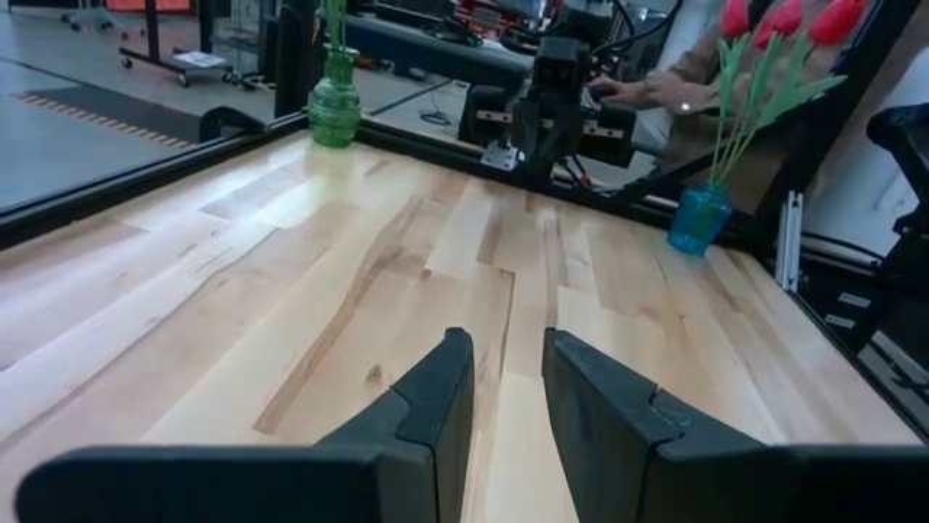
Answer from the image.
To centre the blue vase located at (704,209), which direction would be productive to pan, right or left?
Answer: Right
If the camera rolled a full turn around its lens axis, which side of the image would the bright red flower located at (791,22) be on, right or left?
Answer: Right
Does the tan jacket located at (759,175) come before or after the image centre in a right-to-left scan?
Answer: Before
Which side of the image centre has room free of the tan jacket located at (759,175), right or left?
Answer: Left
